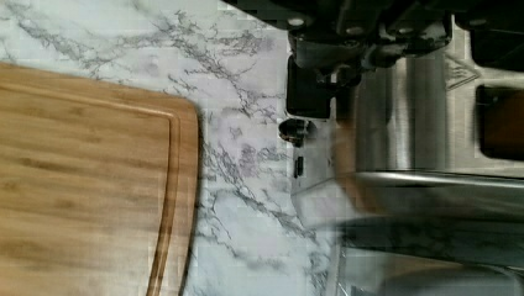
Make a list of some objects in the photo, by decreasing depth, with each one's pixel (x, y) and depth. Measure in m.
1. wooden cutting board: [98, 180]; 0.330 m
2. stainless steel toaster: [405, 139]; 0.198 m

